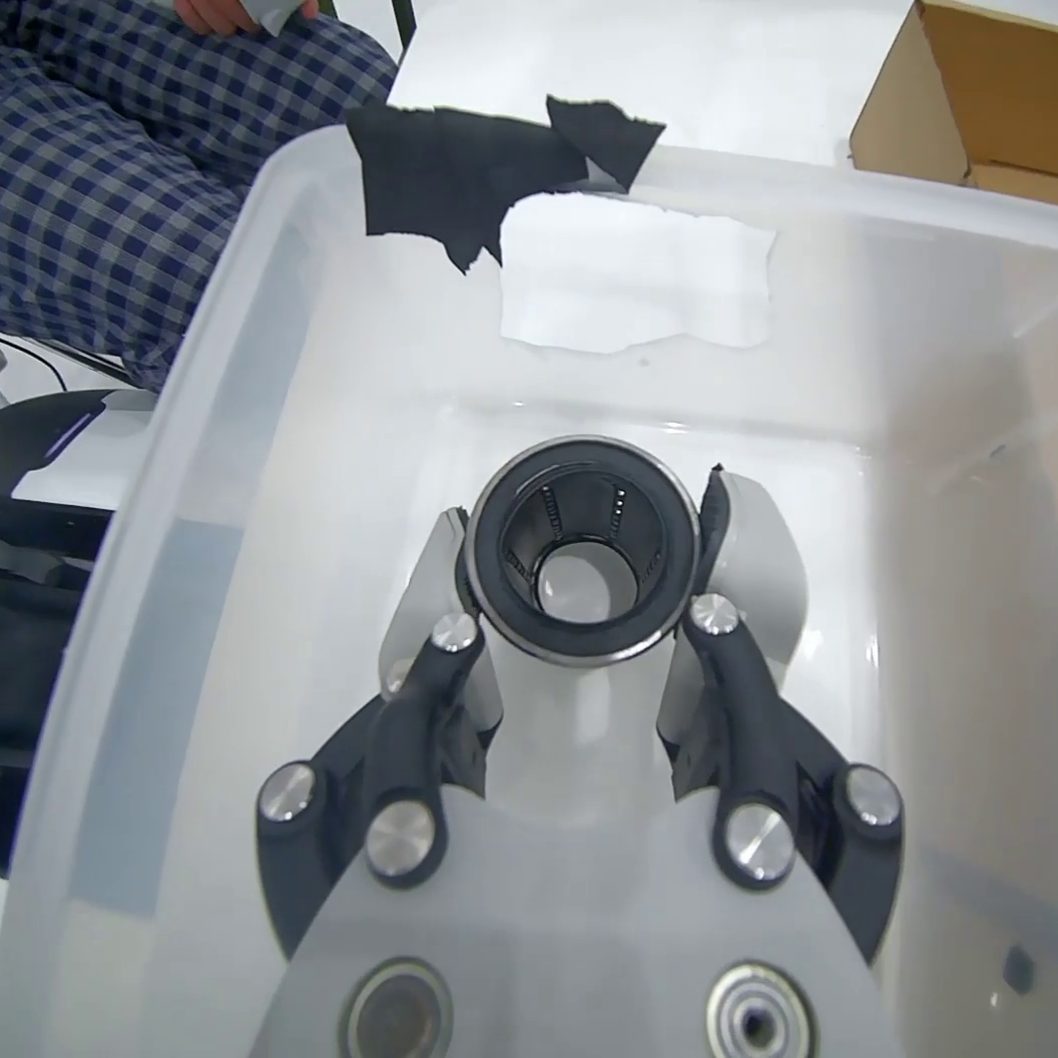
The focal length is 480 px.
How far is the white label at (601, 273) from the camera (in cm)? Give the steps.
Actual span ≈ 6.9 cm
Edges: (503, 272), (768, 277)
Span in the image = √((768 − 503)² + (277 − 272)²) = 265 px
Depth = focal length × actual span ÷ span in the image = 480 × 6.9 ÷ 265 = 12.5 cm
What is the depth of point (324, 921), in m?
0.050
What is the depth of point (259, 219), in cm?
9.7
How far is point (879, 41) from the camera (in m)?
0.263
